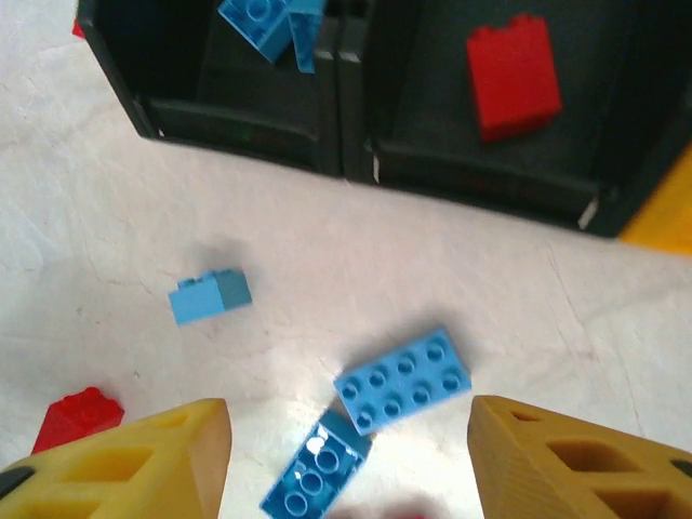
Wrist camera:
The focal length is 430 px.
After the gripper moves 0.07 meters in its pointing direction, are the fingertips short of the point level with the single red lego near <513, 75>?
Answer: yes
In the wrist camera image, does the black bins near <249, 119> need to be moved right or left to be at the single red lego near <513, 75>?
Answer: right
